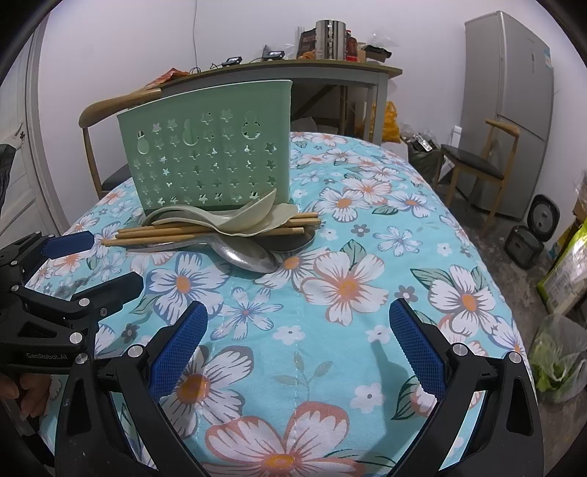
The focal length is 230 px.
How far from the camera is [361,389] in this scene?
0.097 m

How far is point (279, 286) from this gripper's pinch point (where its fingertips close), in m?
0.037

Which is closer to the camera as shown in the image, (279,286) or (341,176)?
(279,286)

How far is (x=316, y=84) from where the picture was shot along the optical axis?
1.292 meters

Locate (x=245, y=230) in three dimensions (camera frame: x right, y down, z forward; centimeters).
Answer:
(-4.3, -0.9, 17.7)

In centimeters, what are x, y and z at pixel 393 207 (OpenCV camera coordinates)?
(10.6, -3.8, 23.8)

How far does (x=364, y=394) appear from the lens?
9.5cm

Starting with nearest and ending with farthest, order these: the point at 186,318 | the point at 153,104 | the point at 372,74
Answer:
the point at 186,318
the point at 153,104
the point at 372,74

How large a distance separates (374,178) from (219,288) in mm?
258

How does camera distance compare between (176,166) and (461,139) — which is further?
(461,139)

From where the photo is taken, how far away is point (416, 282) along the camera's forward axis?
161mm

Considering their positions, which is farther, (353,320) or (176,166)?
(176,166)

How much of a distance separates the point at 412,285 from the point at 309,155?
30.7 cm

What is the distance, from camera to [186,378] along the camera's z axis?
0.098 meters

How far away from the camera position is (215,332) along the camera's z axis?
0.420 ft

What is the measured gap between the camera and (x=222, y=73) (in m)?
0.567

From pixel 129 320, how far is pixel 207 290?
2.72 inches

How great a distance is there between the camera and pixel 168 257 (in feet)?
0.583

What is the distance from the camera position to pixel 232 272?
0.173 metres

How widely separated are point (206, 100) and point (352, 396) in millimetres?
234

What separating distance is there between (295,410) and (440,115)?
2.183 meters

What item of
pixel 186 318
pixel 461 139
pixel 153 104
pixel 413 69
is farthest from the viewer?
pixel 461 139

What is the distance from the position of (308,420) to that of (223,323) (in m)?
0.081

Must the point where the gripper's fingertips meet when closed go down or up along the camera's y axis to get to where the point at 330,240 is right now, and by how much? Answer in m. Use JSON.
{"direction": "up", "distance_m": 0.037}

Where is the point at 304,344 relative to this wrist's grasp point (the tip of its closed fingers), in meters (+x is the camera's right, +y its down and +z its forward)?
(0.001, 0.024, -0.007)

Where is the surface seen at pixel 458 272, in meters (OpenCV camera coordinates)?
(0.140, 0.028, 0.162)

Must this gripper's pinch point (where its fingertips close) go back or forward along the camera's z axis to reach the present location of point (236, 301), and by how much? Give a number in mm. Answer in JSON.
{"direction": "forward", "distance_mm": 21}
